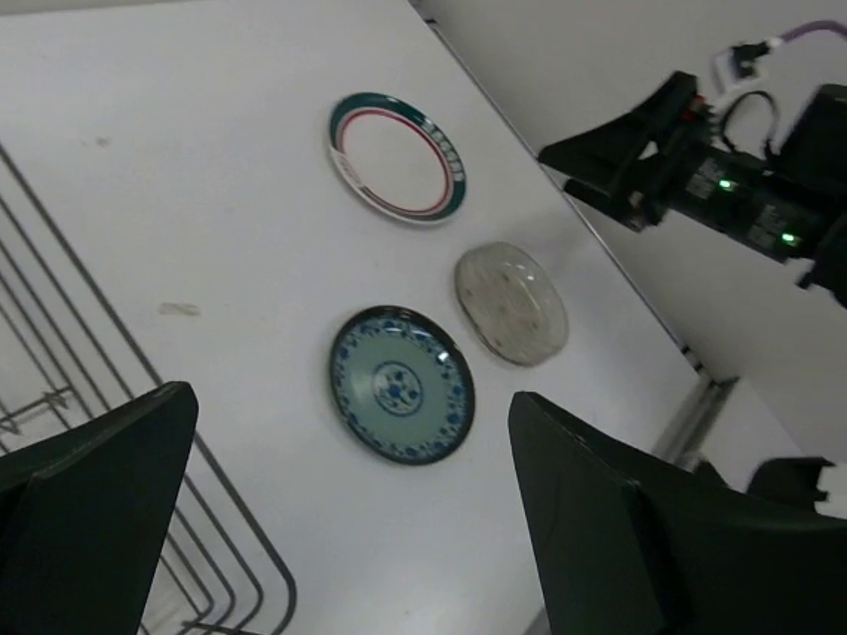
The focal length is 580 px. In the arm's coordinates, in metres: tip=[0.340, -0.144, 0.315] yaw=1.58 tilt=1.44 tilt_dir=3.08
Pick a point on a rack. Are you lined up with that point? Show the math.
Rack: at (14, 347)
Going straight down, the gripper lands at: (156, 567)
Offset right in the image ≈ -0.123 m
Offset up in the image ≈ 0.132 m
Image right, in the arm's axes = (cos(yaw), sin(yaw)) = (cos(1.58), sin(1.58)) = (-0.009, 1.000)
Image up, in the arm's axes = (-sin(yaw), cos(yaw)) = (-1.000, -0.009)
Move = offset right · image right + offset up · image up = -0.123 · (-0.009, 1.000) + 0.132 · (-1.000, -0.009) = (-0.131, -0.124) m
Target = tip + move = (0.340, -0.144) + (-0.131, -0.124) = (0.209, -0.268) m
Distance to move = √((-0.131)² + (-0.124)²) = 0.180 m
Lined up (within 0.02 m)? 0.180 ≥ 0.02, so no
